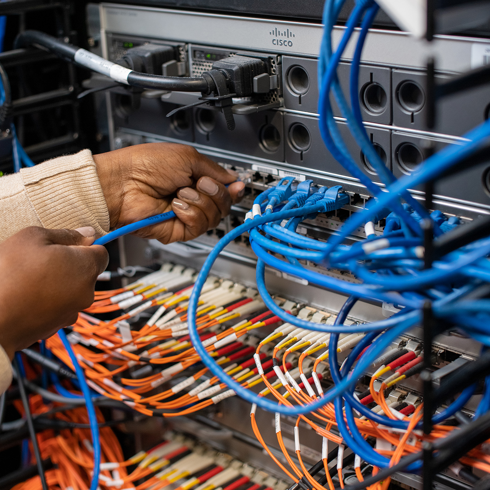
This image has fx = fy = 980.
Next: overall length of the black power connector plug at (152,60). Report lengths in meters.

Estimated 0.07 meters.

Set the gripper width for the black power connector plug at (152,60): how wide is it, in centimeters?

About 3 centimeters, judging by the image.

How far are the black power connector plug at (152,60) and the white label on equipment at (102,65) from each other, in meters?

0.06 meters or so.

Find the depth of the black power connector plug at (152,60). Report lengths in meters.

About 1.07 meters.

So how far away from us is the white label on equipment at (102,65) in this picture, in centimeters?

104 centimeters or so.

